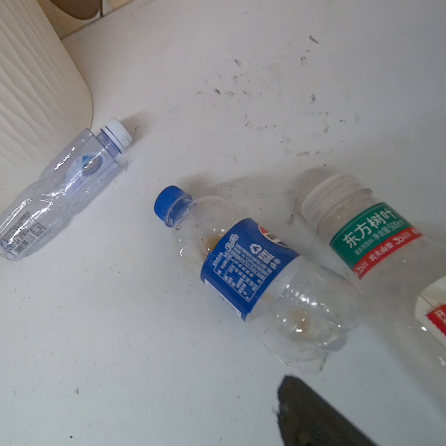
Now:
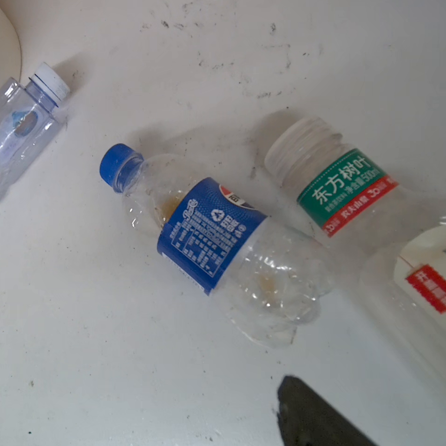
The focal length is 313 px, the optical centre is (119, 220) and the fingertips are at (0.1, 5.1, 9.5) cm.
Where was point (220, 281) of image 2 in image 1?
[256, 307]
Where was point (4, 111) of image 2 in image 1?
[76, 154]
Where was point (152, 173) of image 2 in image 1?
[200, 211]
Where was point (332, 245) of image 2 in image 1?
[362, 285]
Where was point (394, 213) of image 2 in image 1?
[417, 259]
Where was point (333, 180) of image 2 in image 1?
[361, 228]
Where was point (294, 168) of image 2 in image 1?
[326, 215]
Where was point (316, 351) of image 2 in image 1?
[343, 378]
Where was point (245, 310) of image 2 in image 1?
[277, 334]
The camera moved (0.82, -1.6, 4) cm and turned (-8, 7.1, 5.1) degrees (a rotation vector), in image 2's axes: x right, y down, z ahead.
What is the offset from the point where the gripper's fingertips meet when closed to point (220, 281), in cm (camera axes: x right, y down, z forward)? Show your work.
Match in image 1: (256, 307)
Lens distortion: small, but non-square pixels can throw off triangulation
Estimated depth ≈ 17.2 cm
Right of the camera ≈ 5.6 cm
Down from the camera ≈ 3.1 cm
Offset = (right, down, depth) − fingertips = (5.6, 3.1, 17.2) − (0.1, 5.1, 9.5) = (5.5, -2.0, 7.7) cm
Between the fingers? no
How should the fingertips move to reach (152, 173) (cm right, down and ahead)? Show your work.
Match in image 1: (200, 211)
Lens distortion: small, but non-square pixels can throw off triangulation
Estimated depth ≈ 21.0 cm
Right of the camera ≈ 2.2 cm
Down from the camera ≈ -2.9 cm
Offset = (right, down, depth) − fingertips = (2.2, -2.9, 21.0) − (0.1, 5.1, 9.5) = (2.1, -8.0, 11.5) cm
Between the fingers? no
